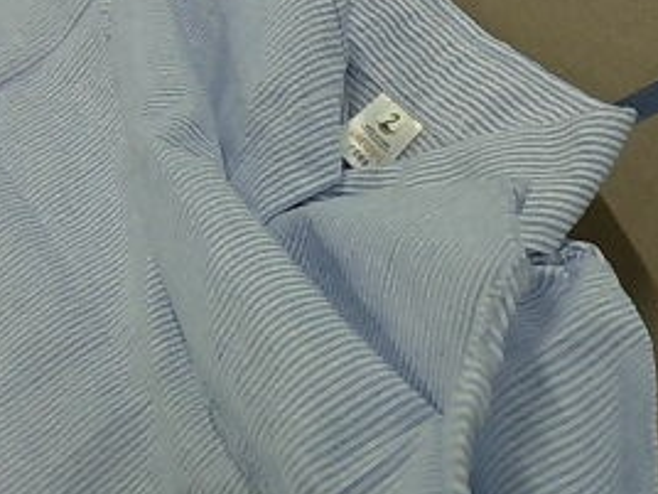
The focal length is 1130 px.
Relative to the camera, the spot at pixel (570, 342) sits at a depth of 10.6 inches.
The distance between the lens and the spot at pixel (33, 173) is 16.2 inches.
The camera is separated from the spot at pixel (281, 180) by 14.0 inches.
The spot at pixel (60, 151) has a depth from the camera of 16.2 inches.
